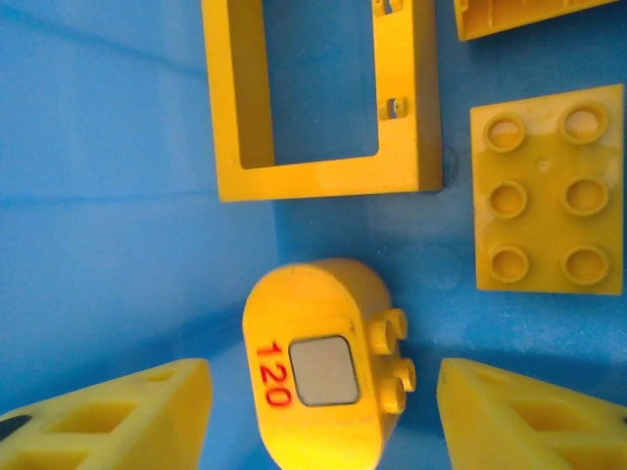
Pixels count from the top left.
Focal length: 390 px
Which direction, right or left, would a robot push the yellow brick at x=547, y=152 to get it to the rounded yellow lego at x=331, y=377?
[1] right
[2] left
[2]
Assuming the rounded yellow lego at x=331, y=377 stays put, should the yellow brick at x=547, y=152 be carried down or up in the picture to reach it?
[1] down
[2] up
[1]
